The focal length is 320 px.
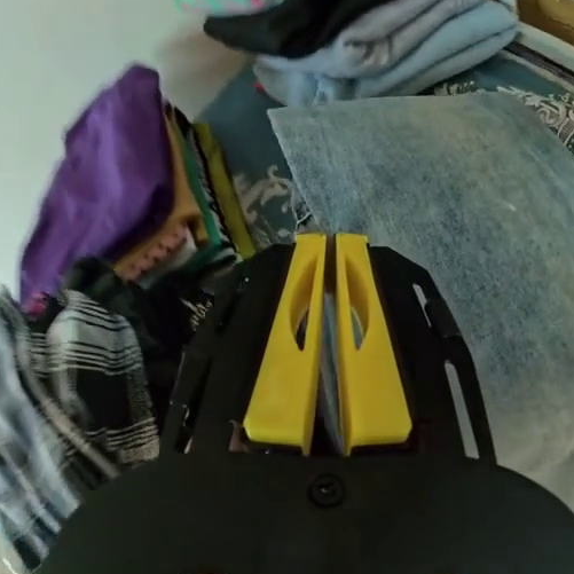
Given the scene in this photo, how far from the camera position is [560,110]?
21.8 centimetres

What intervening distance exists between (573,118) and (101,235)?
0.496 meters

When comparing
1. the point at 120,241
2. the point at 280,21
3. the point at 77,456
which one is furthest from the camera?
the point at 120,241

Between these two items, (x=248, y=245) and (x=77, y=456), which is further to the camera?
(x=248, y=245)

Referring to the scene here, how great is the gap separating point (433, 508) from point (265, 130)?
19.21 inches

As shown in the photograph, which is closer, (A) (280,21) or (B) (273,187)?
(A) (280,21)

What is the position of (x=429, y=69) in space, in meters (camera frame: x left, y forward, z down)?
(-0.148, 0.270, -0.230)

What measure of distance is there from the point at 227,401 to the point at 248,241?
0.327m

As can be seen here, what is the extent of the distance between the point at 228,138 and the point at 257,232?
20.0 centimetres

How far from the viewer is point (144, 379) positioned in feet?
0.561

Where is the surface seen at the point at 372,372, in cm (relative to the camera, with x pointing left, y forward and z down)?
(-1.9, 7.1, 2.0)

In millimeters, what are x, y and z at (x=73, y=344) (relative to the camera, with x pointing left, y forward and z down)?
(110, 149, 32)

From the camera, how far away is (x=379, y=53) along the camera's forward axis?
24.6 cm

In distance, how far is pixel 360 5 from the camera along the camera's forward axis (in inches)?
8.35

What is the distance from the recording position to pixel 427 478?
0.157 feet

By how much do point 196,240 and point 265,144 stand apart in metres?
0.197

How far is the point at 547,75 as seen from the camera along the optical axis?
0.237 m

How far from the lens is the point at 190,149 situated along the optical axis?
39.5cm

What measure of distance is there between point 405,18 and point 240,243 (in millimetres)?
302

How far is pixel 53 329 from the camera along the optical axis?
0.154 meters

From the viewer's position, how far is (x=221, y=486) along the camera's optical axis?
0.051 m

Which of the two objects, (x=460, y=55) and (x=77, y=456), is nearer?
(x=77, y=456)

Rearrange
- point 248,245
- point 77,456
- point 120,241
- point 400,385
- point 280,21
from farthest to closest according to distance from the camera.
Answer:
point 248,245
point 120,241
point 280,21
point 77,456
point 400,385
